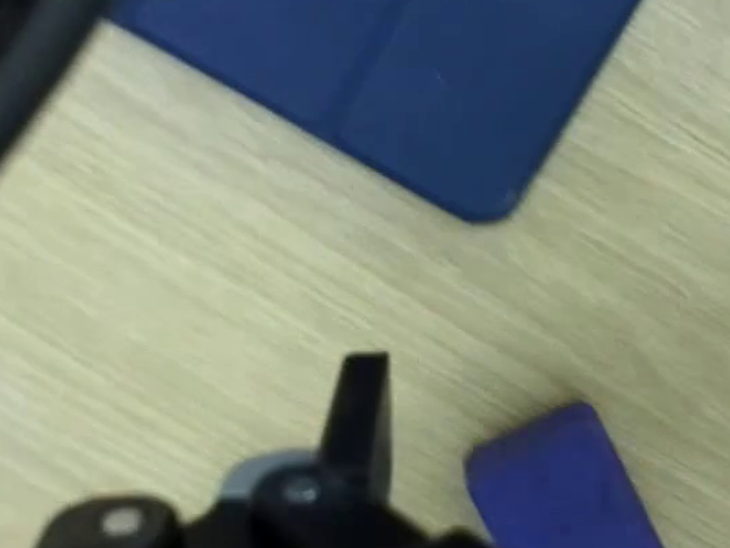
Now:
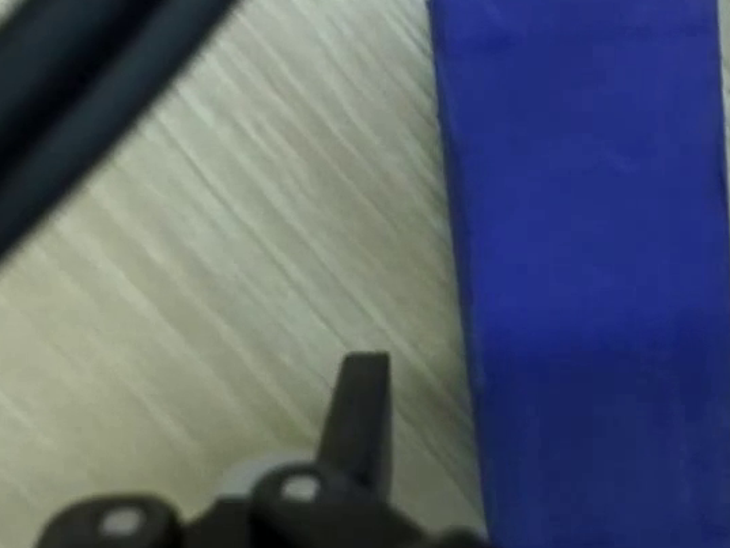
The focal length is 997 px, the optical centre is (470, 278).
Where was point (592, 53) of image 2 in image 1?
[542, 483]
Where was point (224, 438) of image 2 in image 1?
out of view
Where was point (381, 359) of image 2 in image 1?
on the gripper
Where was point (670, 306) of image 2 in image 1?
out of view
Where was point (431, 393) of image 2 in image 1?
out of view
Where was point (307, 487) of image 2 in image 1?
on the gripper
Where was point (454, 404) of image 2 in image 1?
out of view
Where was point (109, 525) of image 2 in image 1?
on the gripper
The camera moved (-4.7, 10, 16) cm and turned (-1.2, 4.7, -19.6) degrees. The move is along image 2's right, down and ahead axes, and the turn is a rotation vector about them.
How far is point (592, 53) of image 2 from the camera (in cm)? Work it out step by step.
In image 1: (542, 483)
Lens distortion: small
Corrected for the turn = (542, 483) rotated by (1.2, -4.7, 19.6) degrees = (392, 460)
Disparity in y = 460 - 53 = 407 px
Pixels from centre = 460 - 278 = 182 px
Depth = (focal length · move down - pixels from centre · move ahead) / disparity = (997 · 10 - 182 · 16) / 407 = (9970 - 2912) / 407 = 7058 / 407 = 17.3 cm
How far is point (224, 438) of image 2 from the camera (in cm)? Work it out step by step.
In image 1: out of view, so can't triangulate
Depth ≈ 21.3 cm
